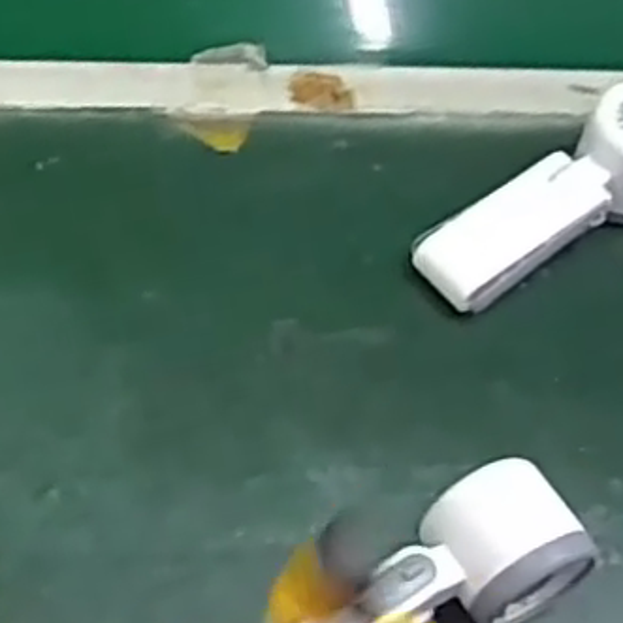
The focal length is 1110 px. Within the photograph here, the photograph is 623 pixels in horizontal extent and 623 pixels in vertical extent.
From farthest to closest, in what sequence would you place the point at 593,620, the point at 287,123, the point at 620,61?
the point at 620,61, the point at 287,123, the point at 593,620

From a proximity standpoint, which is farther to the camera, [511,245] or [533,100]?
[533,100]

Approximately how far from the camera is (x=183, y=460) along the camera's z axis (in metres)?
0.51

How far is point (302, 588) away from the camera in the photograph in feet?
1.17

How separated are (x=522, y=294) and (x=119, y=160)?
0.23 metres

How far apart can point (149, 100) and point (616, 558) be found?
0.36 m

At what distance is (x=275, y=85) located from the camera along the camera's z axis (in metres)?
0.67

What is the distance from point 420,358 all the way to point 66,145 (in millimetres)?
229

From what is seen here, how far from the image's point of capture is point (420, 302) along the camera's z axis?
23.20 inches

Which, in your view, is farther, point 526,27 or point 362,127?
point 526,27

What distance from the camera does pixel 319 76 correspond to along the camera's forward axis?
677 millimetres

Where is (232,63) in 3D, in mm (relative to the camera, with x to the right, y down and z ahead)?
(-48, -145, 683)

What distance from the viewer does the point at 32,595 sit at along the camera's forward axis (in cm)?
45.0

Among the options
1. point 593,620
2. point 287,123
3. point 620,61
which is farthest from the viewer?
point 620,61

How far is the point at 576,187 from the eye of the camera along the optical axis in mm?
608

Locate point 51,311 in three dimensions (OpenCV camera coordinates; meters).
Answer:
(-0.131, 0.000, 0.554)

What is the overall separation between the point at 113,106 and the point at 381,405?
0.792 feet

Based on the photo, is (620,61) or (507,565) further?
(620,61)

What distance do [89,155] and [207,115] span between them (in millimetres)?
75

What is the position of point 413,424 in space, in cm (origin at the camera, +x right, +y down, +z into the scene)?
(4.9, 5.5, 53.9)

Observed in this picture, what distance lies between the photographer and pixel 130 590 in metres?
0.47

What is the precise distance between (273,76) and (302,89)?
0.059ft

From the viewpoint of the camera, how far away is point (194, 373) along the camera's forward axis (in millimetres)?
543
